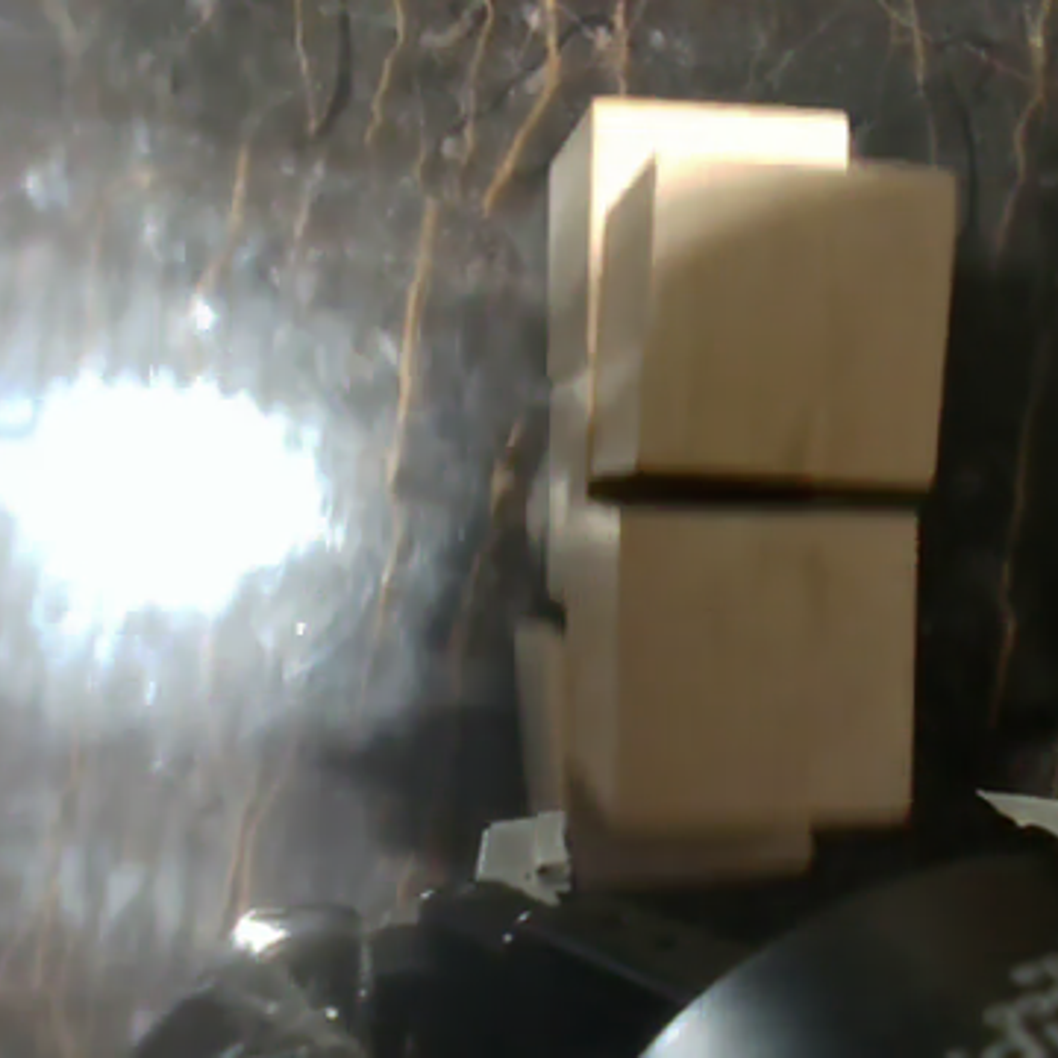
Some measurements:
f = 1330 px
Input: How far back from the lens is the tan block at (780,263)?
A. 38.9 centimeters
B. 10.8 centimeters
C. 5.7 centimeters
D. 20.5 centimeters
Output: D
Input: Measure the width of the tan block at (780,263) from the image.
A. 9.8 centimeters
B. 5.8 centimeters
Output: B
